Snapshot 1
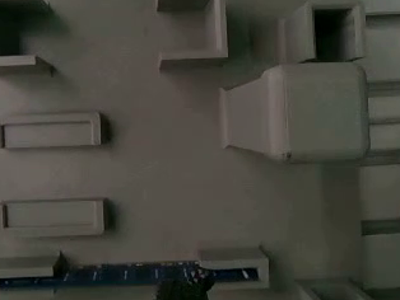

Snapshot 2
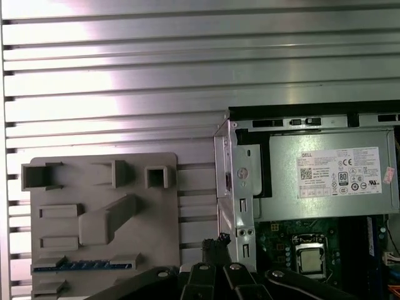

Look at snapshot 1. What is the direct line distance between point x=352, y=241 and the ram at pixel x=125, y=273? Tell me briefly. Close to 128 mm.
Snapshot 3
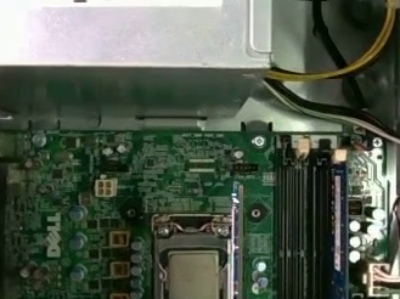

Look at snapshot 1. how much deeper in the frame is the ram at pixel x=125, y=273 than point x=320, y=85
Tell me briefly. Something like 120 mm.
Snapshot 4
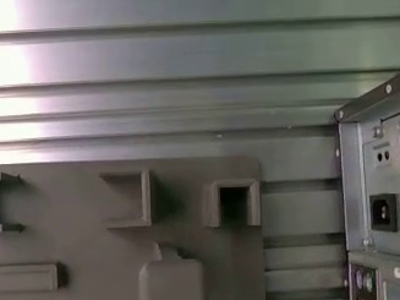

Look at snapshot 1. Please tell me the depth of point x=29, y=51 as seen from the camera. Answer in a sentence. I'd say 269 mm.
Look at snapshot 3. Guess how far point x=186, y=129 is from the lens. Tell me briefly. Depth: 297 mm.
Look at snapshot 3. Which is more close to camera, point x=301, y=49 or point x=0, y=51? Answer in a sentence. Pretty sure it's point x=0, y=51.
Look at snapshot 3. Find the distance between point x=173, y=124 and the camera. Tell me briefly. Estimated at 298 mm.
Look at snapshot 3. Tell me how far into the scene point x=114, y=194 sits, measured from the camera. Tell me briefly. Depth: 289 mm.
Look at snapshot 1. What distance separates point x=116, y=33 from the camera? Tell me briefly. Roughly 273 mm from the viewpoint.
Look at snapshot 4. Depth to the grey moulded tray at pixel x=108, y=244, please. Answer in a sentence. The camera is 330 mm from the grey moulded tray at pixel x=108, y=244.
